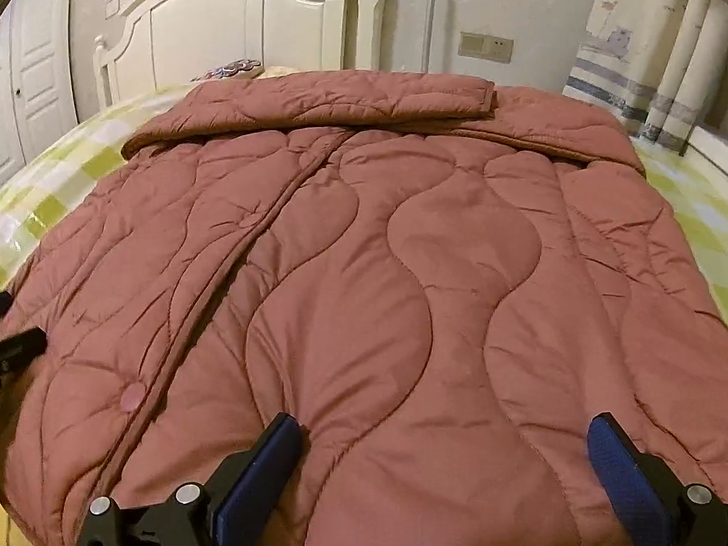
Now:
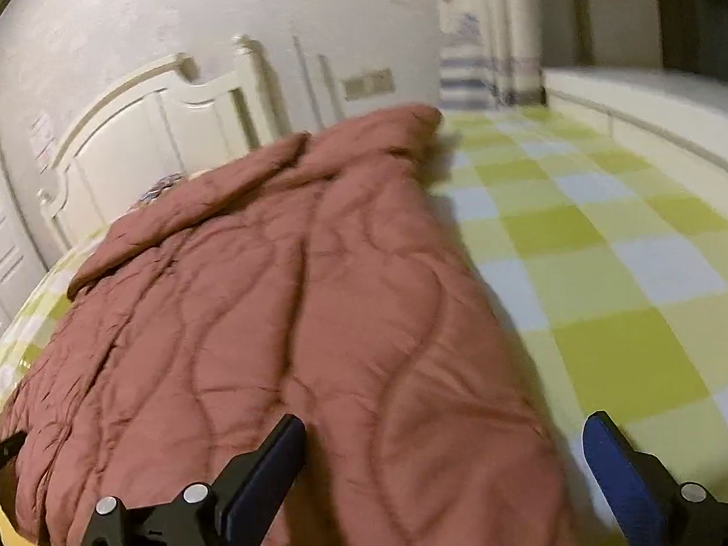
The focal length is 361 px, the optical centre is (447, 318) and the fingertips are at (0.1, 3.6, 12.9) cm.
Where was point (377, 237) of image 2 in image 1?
[665, 278]
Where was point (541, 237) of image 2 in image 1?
out of view
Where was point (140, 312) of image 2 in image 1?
[289, 221]
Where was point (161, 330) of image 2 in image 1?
[361, 270]
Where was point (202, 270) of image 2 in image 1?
[408, 200]
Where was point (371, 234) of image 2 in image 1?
[655, 268]
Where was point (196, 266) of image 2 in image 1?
[393, 189]
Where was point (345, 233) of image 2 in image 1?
[623, 250]
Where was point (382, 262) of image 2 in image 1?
[687, 315]
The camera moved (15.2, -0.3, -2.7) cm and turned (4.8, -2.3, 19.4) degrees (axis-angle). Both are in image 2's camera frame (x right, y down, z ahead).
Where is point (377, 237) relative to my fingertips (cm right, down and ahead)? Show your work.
Match in image 1: (665, 278)
Lens distortion: too large to triangulate
Depth ≈ 19.3 cm
Right of the camera ≈ -3.9 cm
Down from the camera ≈ -4.5 cm
Offset = (right, down, depth) - fingertips = (-3.9, -4.5, 19.3) - (0.1, 3.6, 12.9) = (-4.0, -8.1, 6.4) cm
Would closing now pinch that exact spot? no
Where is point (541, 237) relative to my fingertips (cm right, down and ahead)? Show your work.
Match in image 1: out of view, so can't triangulate
Depth ≈ 21.0 cm
Right of the camera ≈ 5.7 cm
Down from the camera ≈ -4.9 cm
Offset = (right, down, depth) - fingertips = (5.7, -4.9, 21.0) - (0.1, 3.6, 12.9) = (5.6, -8.5, 8.1) cm
Would closing now pinch that exact spot? no
